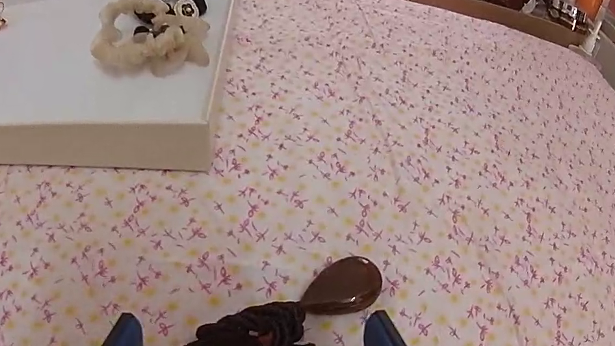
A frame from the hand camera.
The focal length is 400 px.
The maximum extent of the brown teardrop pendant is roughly 0.034m.
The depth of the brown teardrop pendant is 0.166m.
